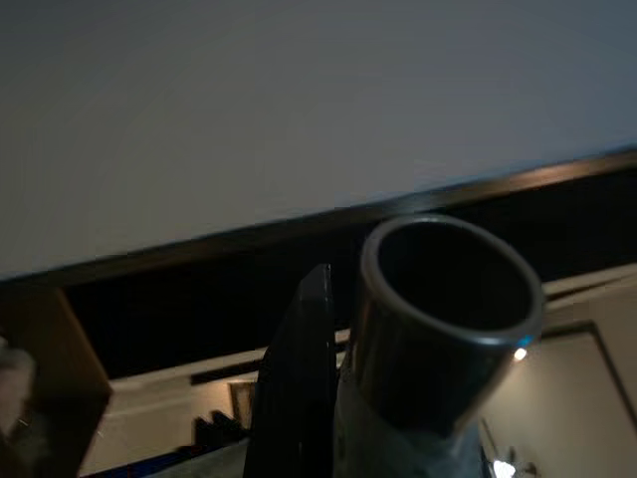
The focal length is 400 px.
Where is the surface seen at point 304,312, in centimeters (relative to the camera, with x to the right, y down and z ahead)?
(-0.3, 1.5, 8.1)

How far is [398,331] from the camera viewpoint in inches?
1.95

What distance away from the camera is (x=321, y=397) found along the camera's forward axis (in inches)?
2.61

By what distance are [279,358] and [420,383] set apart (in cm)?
3.1

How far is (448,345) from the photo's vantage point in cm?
4.7

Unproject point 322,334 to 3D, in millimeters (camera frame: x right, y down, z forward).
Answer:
(1, 18, 77)

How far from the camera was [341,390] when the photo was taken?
0.06 m

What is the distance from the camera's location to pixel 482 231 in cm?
6.3

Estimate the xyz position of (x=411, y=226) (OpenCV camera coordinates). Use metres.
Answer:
(0.014, -0.002, 0.062)

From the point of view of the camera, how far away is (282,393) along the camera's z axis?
68mm

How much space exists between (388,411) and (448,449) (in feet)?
0.04

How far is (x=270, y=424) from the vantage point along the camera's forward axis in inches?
2.57

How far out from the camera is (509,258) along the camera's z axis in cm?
6.1

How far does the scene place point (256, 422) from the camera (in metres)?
0.07
